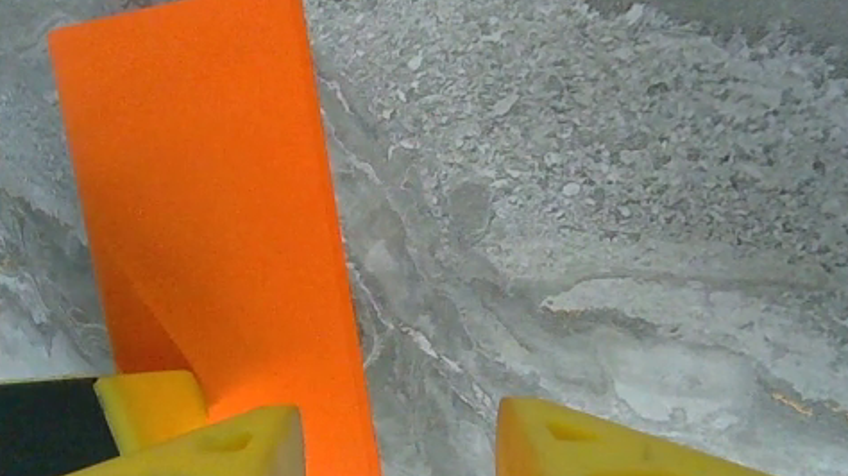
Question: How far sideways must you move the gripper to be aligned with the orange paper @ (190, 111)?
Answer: Left 5.7 cm

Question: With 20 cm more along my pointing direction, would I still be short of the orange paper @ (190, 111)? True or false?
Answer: False

